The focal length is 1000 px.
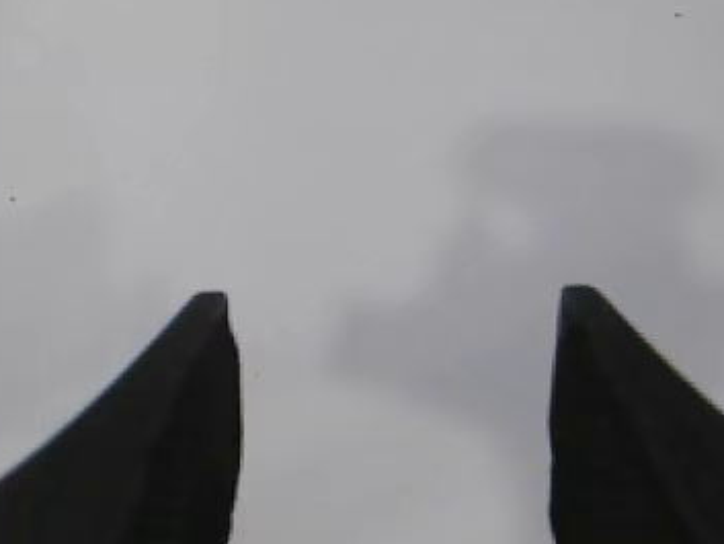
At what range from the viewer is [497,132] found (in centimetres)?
43.3

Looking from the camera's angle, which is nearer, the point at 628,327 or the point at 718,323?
the point at 628,327

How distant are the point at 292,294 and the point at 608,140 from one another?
0.500 feet

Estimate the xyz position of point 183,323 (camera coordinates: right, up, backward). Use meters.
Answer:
(-0.019, -0.005, -0.108)

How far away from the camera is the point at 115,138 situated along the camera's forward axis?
17.15 inches

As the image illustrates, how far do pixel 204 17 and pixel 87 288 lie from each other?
0.15 m

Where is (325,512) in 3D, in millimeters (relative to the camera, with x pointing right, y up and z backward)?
(-12, -81, -358)

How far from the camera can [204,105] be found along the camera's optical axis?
443 millimetres

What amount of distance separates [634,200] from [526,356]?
86 millimetres

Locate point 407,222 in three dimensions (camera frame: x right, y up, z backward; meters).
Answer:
(0.018, 0.020, -0.412)

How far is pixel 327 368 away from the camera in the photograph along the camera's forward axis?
0.38 metres

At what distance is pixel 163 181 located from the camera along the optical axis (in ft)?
1.39

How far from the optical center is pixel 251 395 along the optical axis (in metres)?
0.38

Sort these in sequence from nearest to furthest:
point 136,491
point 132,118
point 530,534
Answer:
point 136,491 < point 530,534 < point 132,118

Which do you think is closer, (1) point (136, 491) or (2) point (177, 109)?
(1) point (136, 491)

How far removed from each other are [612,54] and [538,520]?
215 mm

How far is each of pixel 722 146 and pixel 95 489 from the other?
1.295 feet

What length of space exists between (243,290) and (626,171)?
16.8 centimetres

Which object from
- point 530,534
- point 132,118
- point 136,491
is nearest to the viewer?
point 136,491

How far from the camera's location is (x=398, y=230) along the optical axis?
410 mm

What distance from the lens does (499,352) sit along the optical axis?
1.259 feet

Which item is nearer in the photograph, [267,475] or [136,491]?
[136,491]

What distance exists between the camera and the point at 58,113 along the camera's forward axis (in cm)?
44.3
